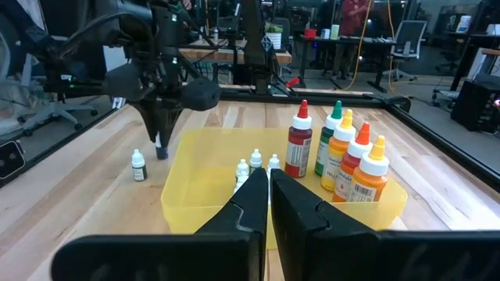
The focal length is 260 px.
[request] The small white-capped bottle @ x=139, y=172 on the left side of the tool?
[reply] Yep.
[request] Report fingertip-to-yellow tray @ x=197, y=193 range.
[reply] 267 millimetres.
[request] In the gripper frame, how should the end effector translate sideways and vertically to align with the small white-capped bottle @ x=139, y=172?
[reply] 170 millimetres to the left, 120 millimetres down.
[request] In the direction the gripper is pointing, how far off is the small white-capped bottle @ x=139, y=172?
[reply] 234 millimetres.
